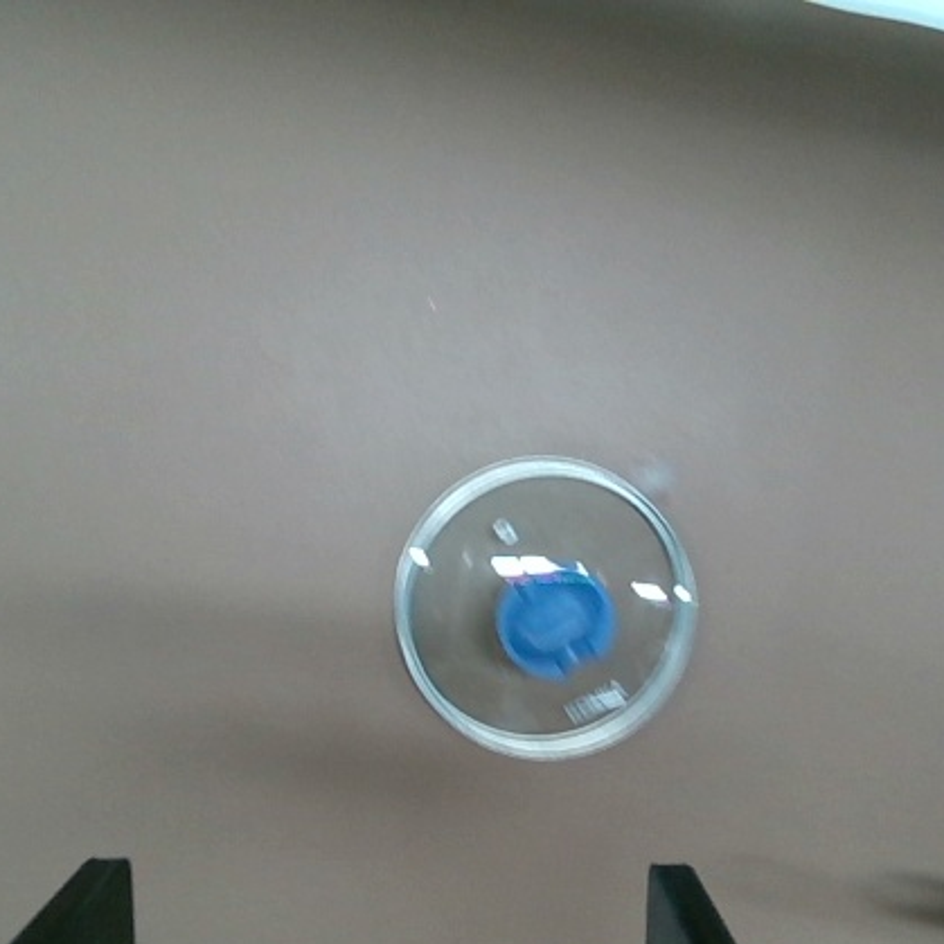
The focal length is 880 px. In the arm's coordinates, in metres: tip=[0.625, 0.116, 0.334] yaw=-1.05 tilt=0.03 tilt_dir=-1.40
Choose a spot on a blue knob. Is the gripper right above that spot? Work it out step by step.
Blue knob: pixel (555, 618)
Where the gripper would land: (415, 600)
Offset right in the image ≈ 0.073 m
Offset up in the image ≈ -0.003 m
Image right, in the arm's axes = (cos(yaw), sin(yaw)) = (cos(-1.05), sin(-1.05)) = (0.498, -0.867)
Image up, in the arm's axes = (-sin(yaw), cos(yaw)) = (0.867, 0.498)
Move = offset right * image right + offset up * image up = 0.073 * (0.498, -0.867) + (-0.003) * (0.867, 0.498) = (0.034, -0.065) m
New position = tip + move = (0.625, 0.116) + (0.034, -0.065) = (0.659, 0.051) m
Length of the move = sqrt(0.034^2 + (-0.065)^2) = 0.073 m
Lined up (within 0.02 m)? 0.073 >= 0.02, so no
